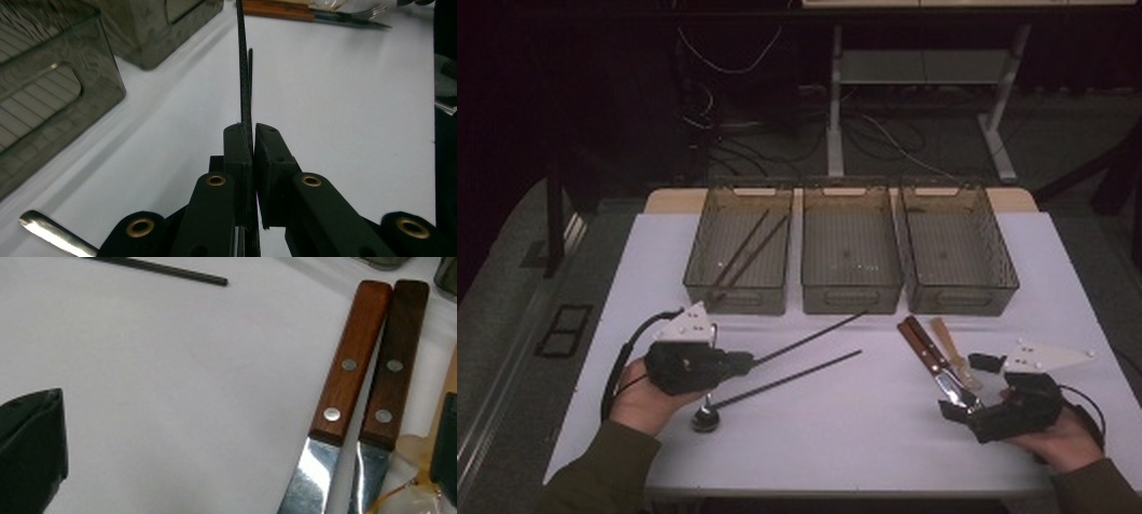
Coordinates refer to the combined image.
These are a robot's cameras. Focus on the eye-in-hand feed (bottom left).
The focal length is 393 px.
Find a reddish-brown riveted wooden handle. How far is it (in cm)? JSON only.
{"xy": [344, 388], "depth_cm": 15.6}
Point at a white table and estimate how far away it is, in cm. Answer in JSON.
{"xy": [125, 392], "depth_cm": 18.4}
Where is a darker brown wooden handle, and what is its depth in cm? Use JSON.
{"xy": [391, 382], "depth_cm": 15.5}
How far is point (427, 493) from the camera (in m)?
0.126
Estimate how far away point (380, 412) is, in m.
0.146
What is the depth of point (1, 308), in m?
0.246
